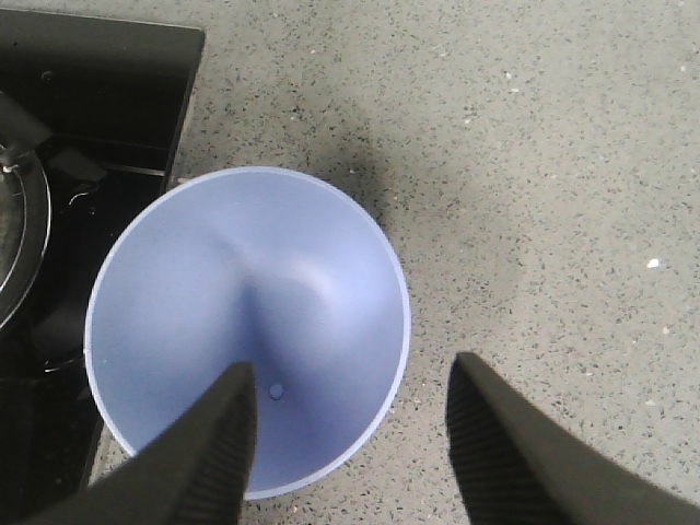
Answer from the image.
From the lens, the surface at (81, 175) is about 34.5 centimeters away.
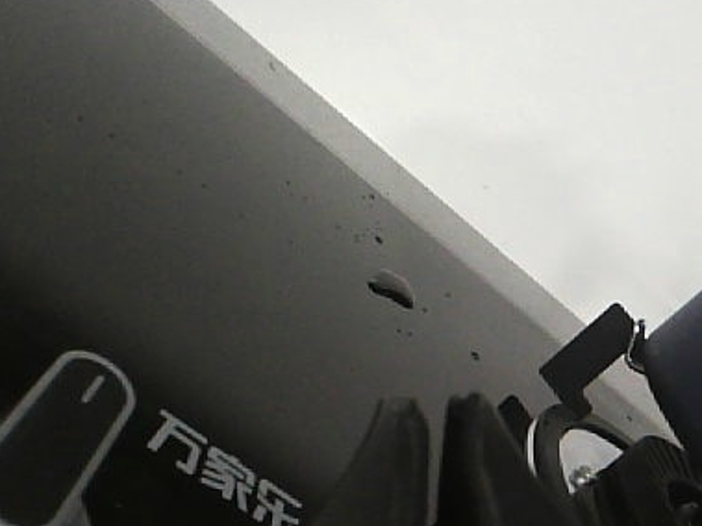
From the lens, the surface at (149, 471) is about 22.8 centimeters away.
